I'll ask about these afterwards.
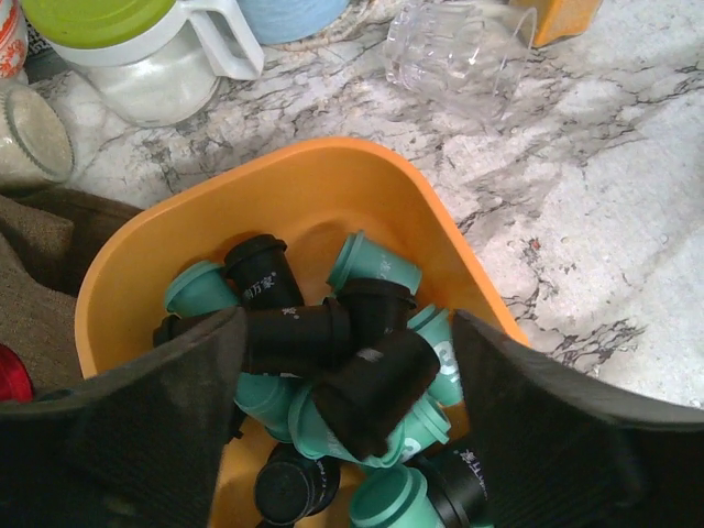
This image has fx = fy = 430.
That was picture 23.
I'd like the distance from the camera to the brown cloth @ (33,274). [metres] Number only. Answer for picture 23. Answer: 0.20
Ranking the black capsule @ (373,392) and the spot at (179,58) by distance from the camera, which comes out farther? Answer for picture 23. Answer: spot at (179,58)
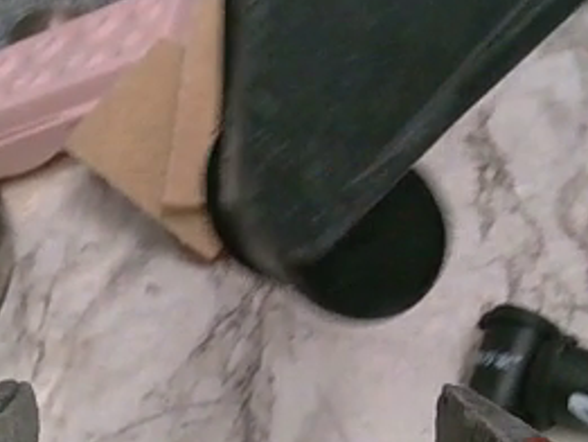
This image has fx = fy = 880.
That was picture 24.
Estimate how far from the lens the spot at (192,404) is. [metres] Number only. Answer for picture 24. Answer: 0.43
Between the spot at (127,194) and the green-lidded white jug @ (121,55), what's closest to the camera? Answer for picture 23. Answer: green-lidded white jug @ (121,55)
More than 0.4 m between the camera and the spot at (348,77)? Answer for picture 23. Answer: No
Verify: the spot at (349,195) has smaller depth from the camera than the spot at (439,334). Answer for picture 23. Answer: No
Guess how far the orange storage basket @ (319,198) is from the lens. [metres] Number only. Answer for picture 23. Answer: 0.23
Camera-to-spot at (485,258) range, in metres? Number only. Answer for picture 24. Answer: 0.42
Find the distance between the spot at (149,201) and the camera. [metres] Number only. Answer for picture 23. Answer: 0.27
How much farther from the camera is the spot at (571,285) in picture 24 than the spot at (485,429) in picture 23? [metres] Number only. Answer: 0.28
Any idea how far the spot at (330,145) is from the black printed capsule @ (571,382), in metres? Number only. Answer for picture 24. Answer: 0.24
